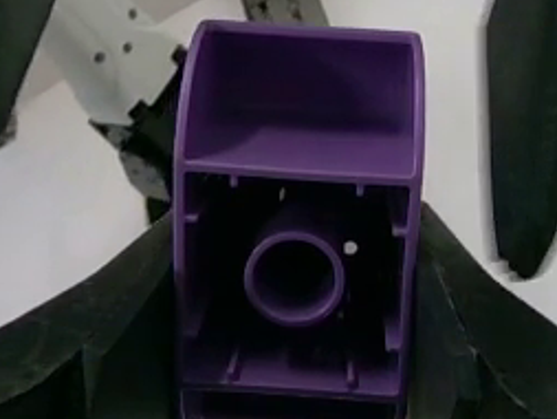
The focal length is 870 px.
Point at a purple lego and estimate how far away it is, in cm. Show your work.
Position in the image: (293, 124)
Opposite edges: (173, 223), (417, 237)
Span in pixels = √((417 − 173)² + (237 − 223)²) = 244 px
Physical span ≈ 3.3 cm
Distance = focal length × physical span ÷ span in pixels = 870 × 3.3 ÷ 244 = 11.8 cm
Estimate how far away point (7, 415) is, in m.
0.062
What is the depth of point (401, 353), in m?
0.119
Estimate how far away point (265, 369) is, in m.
0.122
